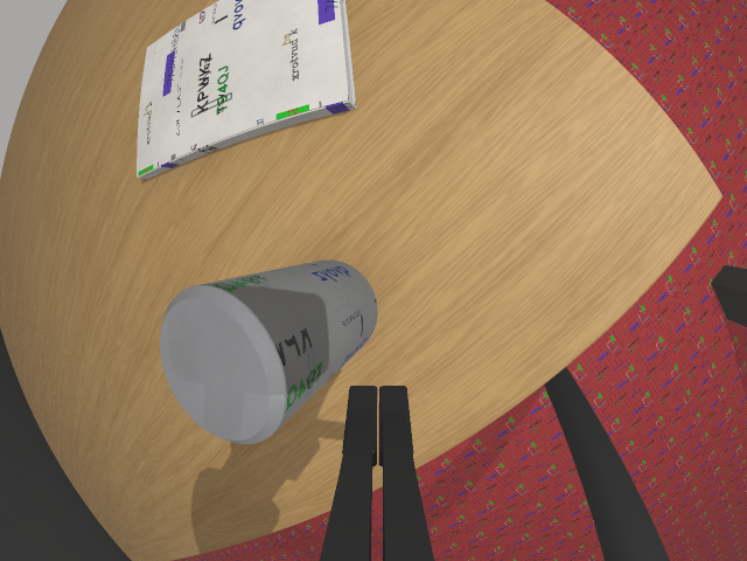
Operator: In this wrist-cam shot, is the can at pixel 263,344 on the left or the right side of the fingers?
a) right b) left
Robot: b) left
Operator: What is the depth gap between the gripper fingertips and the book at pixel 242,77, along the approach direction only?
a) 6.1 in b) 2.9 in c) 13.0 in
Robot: a) 6.1 in
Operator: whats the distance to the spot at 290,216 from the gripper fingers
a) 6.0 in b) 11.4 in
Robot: a) 6.0 in
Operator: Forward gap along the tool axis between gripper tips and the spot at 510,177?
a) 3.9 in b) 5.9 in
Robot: a) 3.9 in
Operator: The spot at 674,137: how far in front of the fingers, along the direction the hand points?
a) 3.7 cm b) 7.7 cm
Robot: b) 7.7 cm
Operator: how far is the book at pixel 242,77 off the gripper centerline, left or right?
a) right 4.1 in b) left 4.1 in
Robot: b) left 4.1 in
